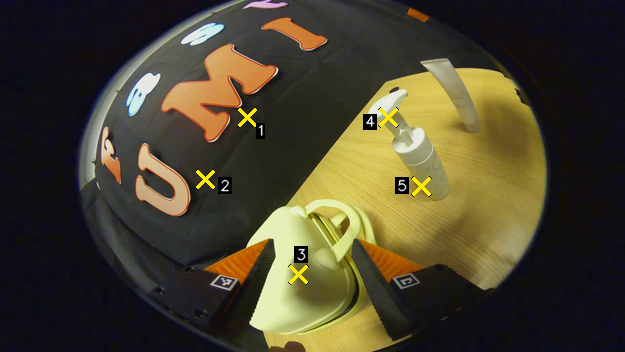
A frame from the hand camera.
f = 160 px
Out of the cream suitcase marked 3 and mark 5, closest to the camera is the cream suitcase marked 3.
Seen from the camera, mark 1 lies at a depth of 45.4 cm.
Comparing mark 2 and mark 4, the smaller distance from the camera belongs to mark 4.
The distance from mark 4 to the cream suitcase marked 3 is 21.4 cm.
